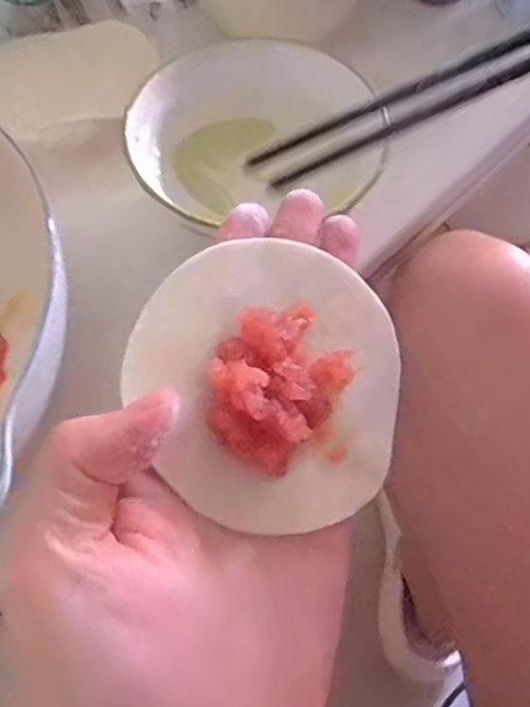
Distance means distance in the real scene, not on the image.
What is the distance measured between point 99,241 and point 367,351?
0.507 ft

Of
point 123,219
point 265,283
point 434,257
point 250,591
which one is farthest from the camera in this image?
point 434,257

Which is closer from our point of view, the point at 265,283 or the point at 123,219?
the point at 265,283

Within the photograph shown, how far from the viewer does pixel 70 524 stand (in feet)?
0.485

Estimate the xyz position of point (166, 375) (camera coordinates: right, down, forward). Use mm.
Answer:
(-26, 5, 176)

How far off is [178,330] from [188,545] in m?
0.055

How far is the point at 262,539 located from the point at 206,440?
0.029 m

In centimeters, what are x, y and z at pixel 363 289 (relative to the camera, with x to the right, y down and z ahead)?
(3.0, -1.9, 19.4)

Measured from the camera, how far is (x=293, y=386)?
174 mm

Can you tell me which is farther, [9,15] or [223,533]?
[9,15]

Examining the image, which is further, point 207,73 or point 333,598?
point 207,73

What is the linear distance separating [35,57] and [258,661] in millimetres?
381

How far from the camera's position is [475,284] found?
0.337 meters

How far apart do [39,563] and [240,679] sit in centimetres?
5.1

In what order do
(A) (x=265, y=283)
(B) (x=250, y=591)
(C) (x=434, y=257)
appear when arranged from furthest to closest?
1. (C) (x=434, y=257)
2. (A) (x=265, y=283)
3. (B) (x=250, y=591)

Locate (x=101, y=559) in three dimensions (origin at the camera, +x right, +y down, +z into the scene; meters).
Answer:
(-0.035, 0.044, 0.148)

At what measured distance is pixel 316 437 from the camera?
0.597 ft

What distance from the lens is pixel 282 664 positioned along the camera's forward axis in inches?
6.33

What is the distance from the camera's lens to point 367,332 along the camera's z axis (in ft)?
0.631

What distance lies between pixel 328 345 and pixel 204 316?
36mm

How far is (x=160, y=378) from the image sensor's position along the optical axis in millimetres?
176

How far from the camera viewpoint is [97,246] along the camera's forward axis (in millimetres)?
293

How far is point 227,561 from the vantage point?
6.52 inches
